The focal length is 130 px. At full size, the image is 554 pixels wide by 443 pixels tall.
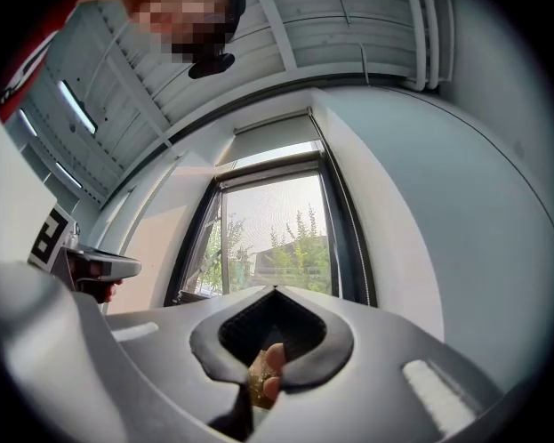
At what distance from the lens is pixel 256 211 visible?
2.805 feet

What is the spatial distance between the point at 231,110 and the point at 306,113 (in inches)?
30.49

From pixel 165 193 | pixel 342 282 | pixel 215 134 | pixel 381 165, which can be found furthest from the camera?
pixel 215 134

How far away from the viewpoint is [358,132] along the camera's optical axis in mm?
290

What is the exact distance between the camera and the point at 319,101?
1.931ft

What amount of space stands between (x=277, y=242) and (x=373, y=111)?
0.777 metres

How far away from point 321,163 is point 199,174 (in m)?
0.721

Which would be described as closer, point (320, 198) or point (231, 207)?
point (320, 198)

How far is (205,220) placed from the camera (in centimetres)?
72.3

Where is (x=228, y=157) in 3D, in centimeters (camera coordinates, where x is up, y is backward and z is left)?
(48.3, -93.0, 37.0)

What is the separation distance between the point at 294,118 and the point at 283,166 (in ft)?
2.187

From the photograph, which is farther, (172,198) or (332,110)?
(172,198)

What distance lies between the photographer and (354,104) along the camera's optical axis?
43.3cm

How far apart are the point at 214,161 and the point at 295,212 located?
692 millimetres

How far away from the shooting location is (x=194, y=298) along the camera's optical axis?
0.483 metres

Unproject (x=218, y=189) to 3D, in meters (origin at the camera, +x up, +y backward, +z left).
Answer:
(0.224, -0.868, 0.404)

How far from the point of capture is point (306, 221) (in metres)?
0.763

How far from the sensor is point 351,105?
1.409ft

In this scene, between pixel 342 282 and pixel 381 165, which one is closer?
pixel 381 165

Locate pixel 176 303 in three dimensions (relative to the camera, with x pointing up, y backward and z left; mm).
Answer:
(-367, -459, 444)

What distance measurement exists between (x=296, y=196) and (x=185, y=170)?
2.157 ft

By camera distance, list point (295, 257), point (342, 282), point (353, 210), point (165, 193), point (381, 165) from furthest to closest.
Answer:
point (295, 257)
point (165, 193)
point (353, 210)
point (342, 282)
point (381, 165)

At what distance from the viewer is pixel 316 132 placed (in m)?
0.785
